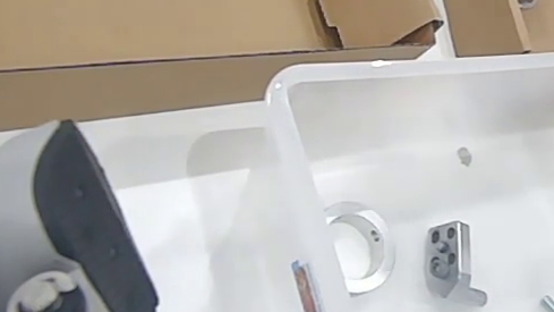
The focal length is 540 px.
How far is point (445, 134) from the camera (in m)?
0.353
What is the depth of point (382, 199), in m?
0.330
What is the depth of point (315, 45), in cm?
36.1
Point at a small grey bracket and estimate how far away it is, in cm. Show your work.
Pixel: (449, 241)
Edges: (439, 224), (460, 302)
Size in pixels = sqrt((460 - 439)^2 + (302 - 224)^2) = 81 px
Actual size ≈ 4.6 cm
Distance = focal length * actual size / size in pixels = 540 * 4.6 / 81 = 30.7 cm
